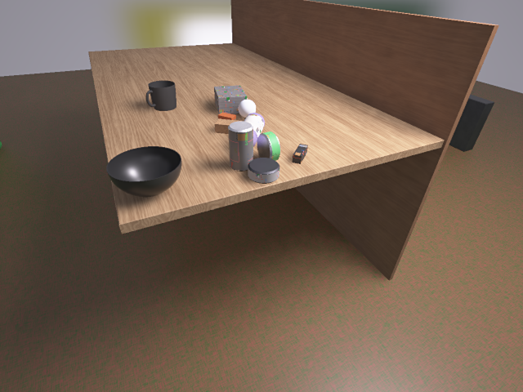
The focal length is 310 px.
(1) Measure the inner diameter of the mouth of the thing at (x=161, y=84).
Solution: about 98mm
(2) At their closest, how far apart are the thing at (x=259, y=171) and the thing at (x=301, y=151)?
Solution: about 70mm
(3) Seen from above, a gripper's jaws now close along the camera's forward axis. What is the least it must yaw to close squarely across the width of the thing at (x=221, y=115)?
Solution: about 26°
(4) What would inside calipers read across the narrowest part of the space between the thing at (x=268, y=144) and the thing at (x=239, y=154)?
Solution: about 34mm
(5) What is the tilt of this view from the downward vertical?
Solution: about 54°
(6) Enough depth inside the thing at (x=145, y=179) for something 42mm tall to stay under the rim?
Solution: yes
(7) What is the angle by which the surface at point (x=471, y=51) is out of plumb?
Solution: about 0°
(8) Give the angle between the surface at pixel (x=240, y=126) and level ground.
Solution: about 2°
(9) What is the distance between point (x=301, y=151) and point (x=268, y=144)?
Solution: about 115mm
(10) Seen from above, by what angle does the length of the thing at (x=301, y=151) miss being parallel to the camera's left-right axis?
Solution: about 69°
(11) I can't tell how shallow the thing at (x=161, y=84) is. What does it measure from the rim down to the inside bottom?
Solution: about 89mm
